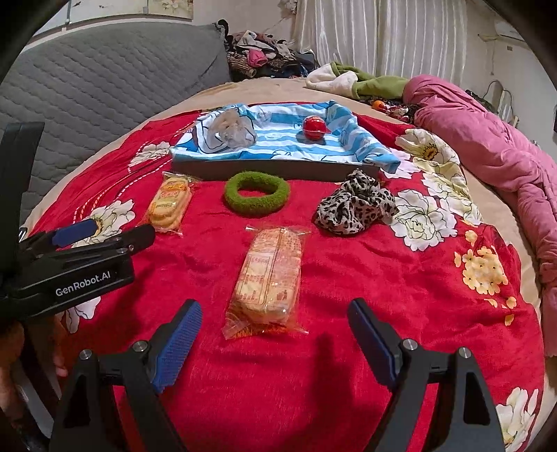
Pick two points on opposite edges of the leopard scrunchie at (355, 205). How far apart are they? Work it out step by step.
Actual size ≈ 5.2 cm
Edge pixels: (335, 189), (369, 226)
Size in pixels = √((369 - 335)² + (226 - 189)²) = 50 px
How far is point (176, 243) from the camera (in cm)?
20.2
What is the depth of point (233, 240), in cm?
20.0
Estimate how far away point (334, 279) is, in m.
0.16
